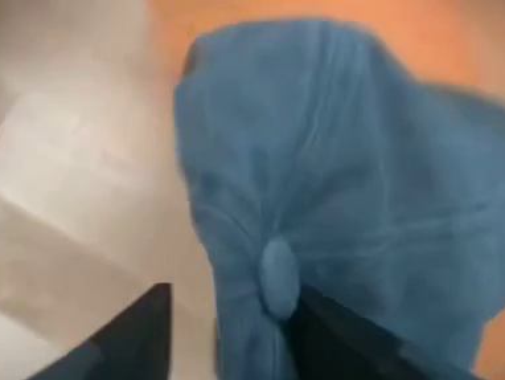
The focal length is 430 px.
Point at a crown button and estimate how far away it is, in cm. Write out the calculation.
Pixel: (275, 272)
Endpoints: (273, 238), (285, 319)
Size in pixels = √((285 - 273)² + (319 - 238)²) = 82 px
True size ≈ 2.2 cm
Depth = focal length · true size / size in pixels = 430 · 2.2 / 82 = 11.5 cm
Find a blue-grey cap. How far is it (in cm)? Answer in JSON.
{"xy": [368, 199], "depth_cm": 13.6}
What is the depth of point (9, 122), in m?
0.214
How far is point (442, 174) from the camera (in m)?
0.146
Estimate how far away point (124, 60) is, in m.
0.221
